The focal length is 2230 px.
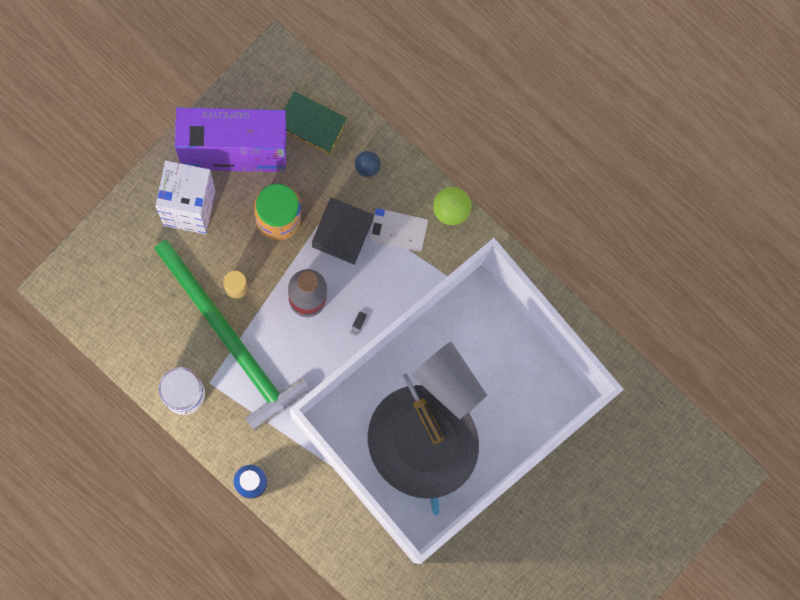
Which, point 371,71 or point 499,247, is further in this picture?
point 371,71

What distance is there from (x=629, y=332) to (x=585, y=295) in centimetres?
11.7

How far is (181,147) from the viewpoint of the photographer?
3.370m

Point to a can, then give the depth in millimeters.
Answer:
(181, 390), 3407 millimeters

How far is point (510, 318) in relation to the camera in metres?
3.561

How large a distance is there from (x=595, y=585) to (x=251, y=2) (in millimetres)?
1614

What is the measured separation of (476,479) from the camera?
352.9cm

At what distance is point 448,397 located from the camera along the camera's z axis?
10.950 feet

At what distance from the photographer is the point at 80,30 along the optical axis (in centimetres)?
454.8

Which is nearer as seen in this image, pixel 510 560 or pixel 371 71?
pixel 510 560

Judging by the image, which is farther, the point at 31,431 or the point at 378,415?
the point at 31,431

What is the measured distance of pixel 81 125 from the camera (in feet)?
14.850

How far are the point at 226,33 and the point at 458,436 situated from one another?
144.5 centimetres

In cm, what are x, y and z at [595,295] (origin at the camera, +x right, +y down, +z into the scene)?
(39.8, -0.9, 453.2)

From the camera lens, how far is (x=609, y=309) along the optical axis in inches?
178.36

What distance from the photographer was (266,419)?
138.02 inches

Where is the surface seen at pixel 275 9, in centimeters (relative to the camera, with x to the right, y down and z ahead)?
(-25.6, -59.6, 457.1)

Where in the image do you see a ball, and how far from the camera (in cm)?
[367,164], 354.0 cm

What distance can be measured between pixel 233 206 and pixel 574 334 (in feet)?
1.994
